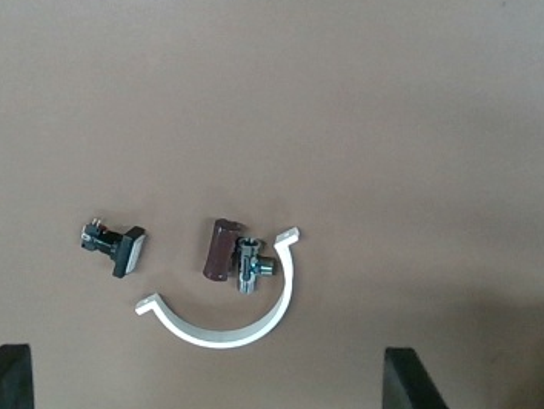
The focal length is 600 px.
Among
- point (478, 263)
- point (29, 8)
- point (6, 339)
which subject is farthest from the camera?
point (6, 339)

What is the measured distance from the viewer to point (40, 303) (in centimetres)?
68.7

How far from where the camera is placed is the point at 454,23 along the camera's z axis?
581 mm

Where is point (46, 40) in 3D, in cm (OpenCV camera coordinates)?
(-23.3, -16.9, 59.4)

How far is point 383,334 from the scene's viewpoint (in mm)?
687

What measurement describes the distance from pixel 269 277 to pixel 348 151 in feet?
0.540

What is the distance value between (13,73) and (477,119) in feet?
1.588

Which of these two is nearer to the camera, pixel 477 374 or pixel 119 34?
pixel 119 34

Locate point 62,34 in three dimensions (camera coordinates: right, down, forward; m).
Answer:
(-0.216, -0.175, 0.592)

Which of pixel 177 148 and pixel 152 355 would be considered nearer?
pixel 177 148

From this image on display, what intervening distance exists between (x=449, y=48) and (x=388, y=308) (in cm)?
28.7

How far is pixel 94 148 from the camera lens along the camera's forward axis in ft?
2.060

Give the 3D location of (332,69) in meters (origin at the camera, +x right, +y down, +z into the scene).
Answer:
(0.061, -0.136, 0.598)

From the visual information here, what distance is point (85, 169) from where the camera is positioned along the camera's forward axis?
63.6 cm

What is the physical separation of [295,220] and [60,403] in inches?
14.47

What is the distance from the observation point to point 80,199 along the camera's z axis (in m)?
0.646

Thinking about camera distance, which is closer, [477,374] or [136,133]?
[136,133]

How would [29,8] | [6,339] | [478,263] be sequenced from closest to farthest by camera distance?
[29,8]
[478,263]
[6,339]

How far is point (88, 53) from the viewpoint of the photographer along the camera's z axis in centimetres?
59.7

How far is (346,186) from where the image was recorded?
0.635 metres

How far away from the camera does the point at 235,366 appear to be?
70.5 centimetres

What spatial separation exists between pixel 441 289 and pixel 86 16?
0.477m

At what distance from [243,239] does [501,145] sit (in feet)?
0.935
